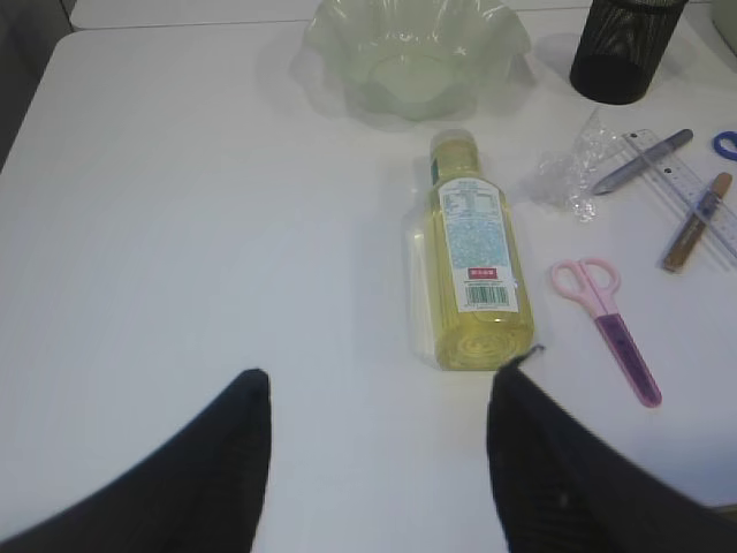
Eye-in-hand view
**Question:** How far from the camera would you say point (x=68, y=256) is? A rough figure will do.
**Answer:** Roughly 45 cm from the viewpoint.

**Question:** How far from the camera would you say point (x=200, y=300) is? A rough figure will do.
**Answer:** Roughly 42 cm from the viewpoint.

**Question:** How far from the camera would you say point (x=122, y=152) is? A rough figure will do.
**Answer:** Roughly 53 cm from the viewpoint.

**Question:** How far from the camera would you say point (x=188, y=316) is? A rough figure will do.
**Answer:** Roughly 41 cm from the viewpoint.

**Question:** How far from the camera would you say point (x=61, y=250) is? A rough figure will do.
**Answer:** Roughly 45 cm from the viewpoint.

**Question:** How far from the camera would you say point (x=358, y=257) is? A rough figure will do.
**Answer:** Roughly 45 cm from the viewpoint.

